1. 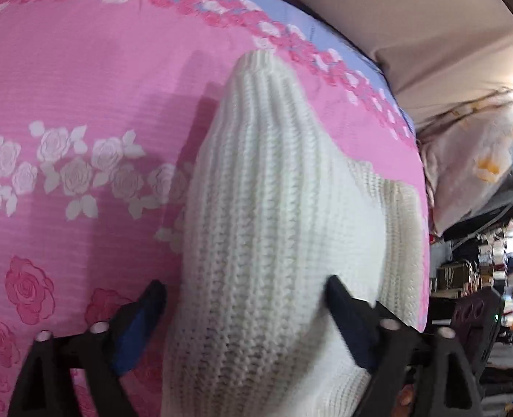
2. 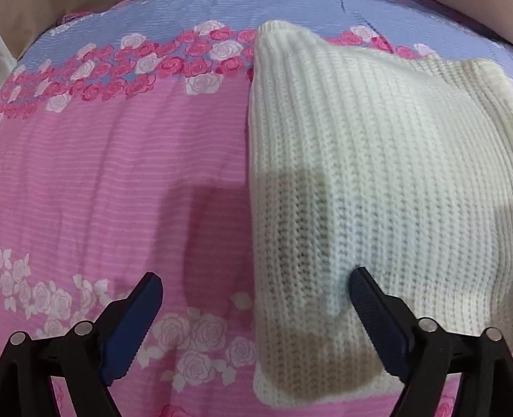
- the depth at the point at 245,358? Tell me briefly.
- It's 14.3 cm away.
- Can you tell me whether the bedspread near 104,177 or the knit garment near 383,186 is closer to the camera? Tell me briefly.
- That's the knit garment.
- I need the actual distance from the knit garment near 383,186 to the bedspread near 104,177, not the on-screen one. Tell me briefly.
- Roughly 19.2 cm in a straight line.
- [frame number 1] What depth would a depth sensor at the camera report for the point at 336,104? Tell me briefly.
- Depth: 28.3 cm.
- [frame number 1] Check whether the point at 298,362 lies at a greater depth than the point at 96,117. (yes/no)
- No
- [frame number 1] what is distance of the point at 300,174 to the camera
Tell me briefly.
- It's roughly 9.6 cm from the lens.
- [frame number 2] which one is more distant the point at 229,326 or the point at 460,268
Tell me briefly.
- The farther one is the point at 229,326.
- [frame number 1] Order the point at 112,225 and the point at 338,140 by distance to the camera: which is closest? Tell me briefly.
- That's the point at 112,225.
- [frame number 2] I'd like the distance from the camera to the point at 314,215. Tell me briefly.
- Looks like 12.4 cm.
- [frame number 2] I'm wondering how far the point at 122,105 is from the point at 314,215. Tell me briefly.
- It comes to 20.2 cm.
